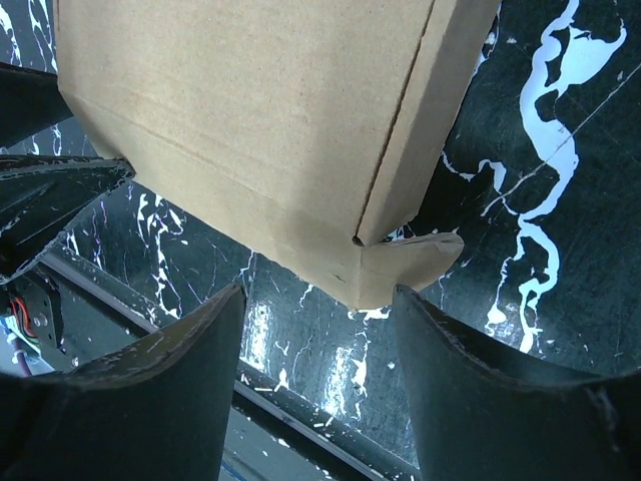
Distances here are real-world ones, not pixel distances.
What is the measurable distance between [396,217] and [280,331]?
0.122 metres

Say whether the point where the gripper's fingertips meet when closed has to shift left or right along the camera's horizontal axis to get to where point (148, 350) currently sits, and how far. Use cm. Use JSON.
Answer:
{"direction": "left", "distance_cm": 3.6}

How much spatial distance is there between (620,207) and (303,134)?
10.9 centimetres

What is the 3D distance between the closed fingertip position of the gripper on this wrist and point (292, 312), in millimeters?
78

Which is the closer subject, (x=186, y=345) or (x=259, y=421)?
(x=186, y=345)

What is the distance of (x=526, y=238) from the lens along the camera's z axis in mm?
149

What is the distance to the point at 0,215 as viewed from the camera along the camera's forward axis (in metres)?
0.178

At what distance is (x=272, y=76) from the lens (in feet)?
0.416

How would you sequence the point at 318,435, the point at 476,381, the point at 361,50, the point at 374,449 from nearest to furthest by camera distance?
the point at 476,381 < the point at 361,50 < the point at 374,449 < the point at 318,435

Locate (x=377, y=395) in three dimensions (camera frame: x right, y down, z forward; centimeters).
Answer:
(2.8, 8.0, 20.7)

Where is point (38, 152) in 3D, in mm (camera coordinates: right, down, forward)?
(-241, -77, 327)

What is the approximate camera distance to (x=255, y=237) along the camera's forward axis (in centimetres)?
16.4

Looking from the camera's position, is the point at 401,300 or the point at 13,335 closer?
the point at 401,300

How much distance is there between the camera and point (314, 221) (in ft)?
0.441

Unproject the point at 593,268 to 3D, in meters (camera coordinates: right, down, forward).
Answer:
(0.097, 0.008, 0.140)

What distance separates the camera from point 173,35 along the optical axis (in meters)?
0.144

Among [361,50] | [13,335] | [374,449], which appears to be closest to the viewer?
[361,50]

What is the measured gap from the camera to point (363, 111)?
0.114m

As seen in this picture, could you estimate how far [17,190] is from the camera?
0.577 ft

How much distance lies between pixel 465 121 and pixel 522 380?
0.374ft

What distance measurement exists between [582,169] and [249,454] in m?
0.272

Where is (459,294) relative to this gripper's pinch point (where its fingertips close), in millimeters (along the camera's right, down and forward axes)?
(60, 2, 20)

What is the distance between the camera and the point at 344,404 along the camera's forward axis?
222mm

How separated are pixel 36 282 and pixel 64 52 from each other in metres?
0.285

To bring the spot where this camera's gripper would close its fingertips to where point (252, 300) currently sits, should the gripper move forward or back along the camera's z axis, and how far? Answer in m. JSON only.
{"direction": "forward", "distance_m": 0.089}

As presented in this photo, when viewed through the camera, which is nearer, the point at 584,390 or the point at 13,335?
the point at 584,390

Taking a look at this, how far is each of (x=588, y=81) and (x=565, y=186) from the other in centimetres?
3.5
